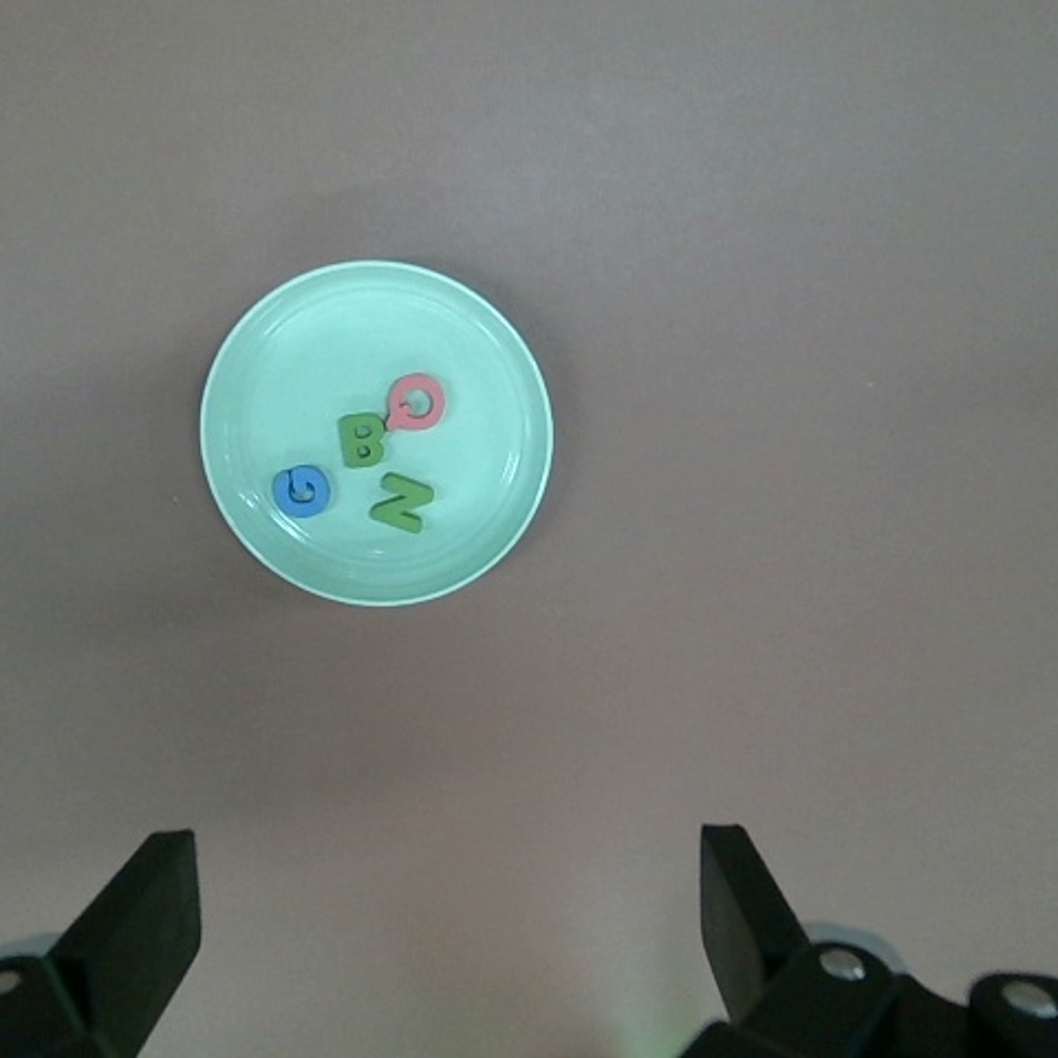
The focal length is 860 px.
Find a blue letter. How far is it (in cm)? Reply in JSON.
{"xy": [303, 488], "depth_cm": 50.0}
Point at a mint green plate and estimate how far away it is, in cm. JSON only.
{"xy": [455, 331], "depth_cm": 48.2}
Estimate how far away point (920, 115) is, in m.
0.475
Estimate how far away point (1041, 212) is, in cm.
49.5
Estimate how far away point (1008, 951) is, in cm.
65.2
